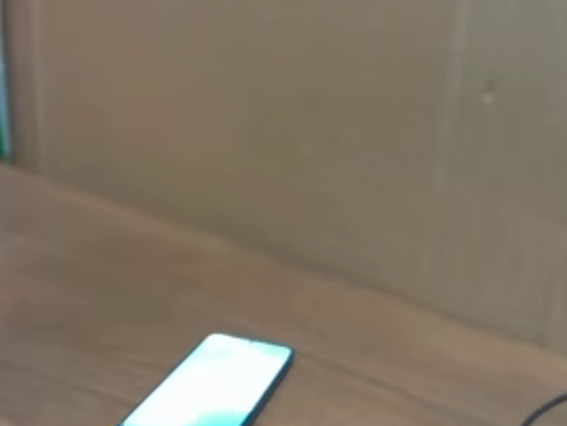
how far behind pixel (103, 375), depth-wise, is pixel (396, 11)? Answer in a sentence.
The additional distance from the camera to pixel (396, 11), beyond pixel (103, 375), is 12.7 cm.
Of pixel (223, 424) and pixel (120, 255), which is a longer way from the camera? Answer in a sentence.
Between pixel (223, 424) and pixel (120, 255), the greater distance from the camera belongs to pixel (120, 255).
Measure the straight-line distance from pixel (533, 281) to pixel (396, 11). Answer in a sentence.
Between pixel (533, 281) and pixel (396, 11), the distance is 28.7 cm.
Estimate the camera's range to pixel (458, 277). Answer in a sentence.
The scene depth at pixel (458, 277) is 66.9 cm.
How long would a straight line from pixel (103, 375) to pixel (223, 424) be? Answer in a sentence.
The 3D distance between pixel (103, 375) and pixel (223, 424) comes to 11.9 cm.
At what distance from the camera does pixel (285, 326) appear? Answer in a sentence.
As far as I can tell, pixel (285, 326) is 63.5 cm from the camera.
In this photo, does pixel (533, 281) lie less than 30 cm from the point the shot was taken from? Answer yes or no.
no
